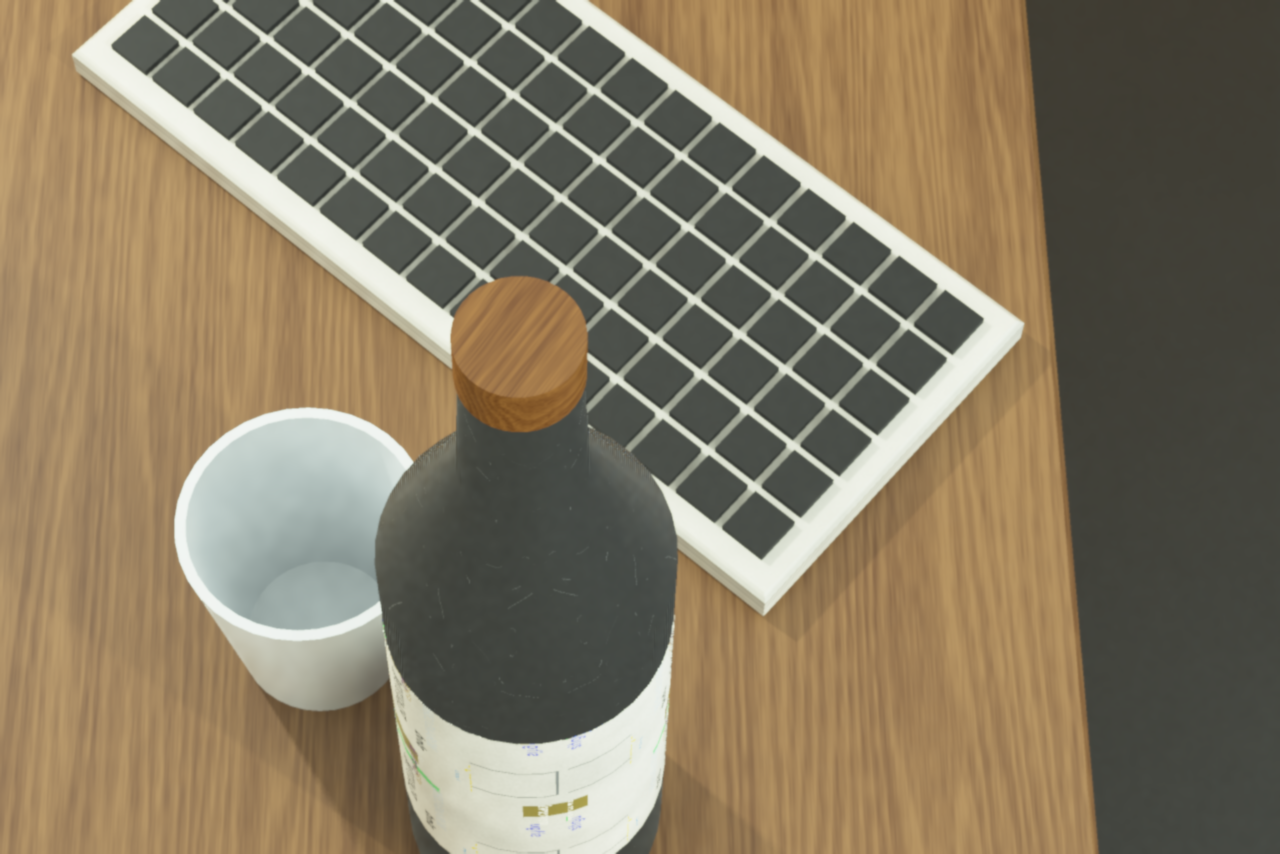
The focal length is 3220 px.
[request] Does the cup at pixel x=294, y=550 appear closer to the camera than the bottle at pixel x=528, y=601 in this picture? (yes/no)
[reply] No.
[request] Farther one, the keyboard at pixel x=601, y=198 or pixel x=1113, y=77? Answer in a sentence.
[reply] Pixel x=1113, y=77 is farther.
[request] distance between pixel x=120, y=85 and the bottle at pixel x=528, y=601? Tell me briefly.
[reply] Approximately 14.4 inches.
